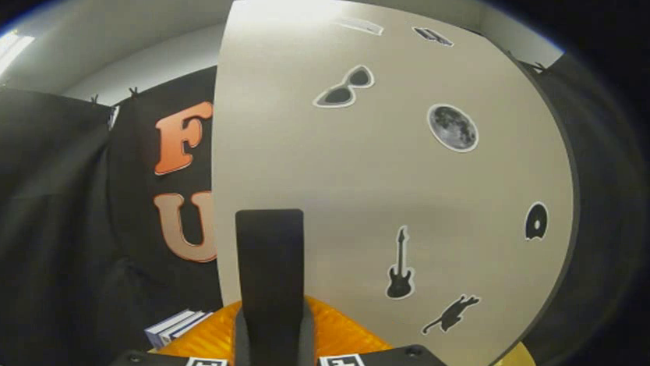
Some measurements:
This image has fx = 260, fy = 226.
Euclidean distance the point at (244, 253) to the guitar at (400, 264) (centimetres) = 12
